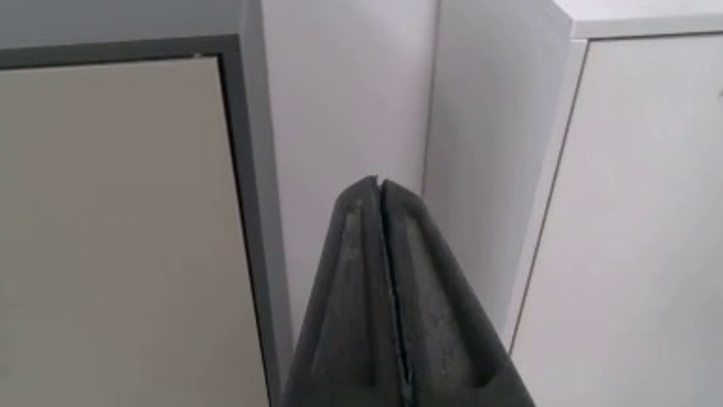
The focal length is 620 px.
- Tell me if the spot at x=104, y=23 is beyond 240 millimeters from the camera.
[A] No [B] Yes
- [B]
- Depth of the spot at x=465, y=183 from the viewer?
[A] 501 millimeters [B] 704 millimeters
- [A]
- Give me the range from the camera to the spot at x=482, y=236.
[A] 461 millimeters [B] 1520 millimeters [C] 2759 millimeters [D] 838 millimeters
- [A]
